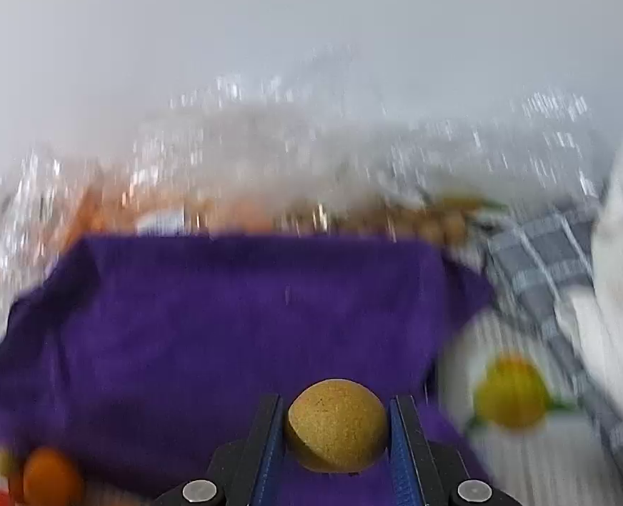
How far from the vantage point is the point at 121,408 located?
27.1 cm

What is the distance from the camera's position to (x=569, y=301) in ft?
0.788

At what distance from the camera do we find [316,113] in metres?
0.361

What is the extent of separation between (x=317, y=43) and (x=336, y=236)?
18.9 cm

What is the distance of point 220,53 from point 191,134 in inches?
3.37

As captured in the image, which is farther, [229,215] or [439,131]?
[229,215]

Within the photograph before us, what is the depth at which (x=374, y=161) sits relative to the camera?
327 mm

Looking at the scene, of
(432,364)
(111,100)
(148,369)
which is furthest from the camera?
(111,100)

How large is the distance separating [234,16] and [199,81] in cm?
7.6

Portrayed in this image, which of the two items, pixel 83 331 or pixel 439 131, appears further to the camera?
pixel 83 331

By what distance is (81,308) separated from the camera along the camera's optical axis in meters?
0.358

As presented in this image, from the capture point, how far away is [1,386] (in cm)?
26.5

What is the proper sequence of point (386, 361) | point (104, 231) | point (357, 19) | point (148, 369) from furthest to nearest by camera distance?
point (104, 231) → point (357, 19) → point (148, 369) → point (386, 361)

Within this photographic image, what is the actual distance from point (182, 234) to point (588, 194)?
1.138ft

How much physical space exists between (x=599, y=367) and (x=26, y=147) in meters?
0.652

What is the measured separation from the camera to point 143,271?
1.243 ft

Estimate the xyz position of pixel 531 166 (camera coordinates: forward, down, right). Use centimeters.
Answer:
(27.8, -6.3, 15.2)

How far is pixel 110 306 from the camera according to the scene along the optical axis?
357 mm

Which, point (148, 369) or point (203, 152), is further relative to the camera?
point (203, 152)

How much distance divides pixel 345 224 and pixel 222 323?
128 mm

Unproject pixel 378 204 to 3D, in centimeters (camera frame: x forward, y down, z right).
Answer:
(36.6, -4.1, 5.6)

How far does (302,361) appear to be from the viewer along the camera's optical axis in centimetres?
28.9

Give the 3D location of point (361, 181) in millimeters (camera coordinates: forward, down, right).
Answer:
(351, -57, 40)
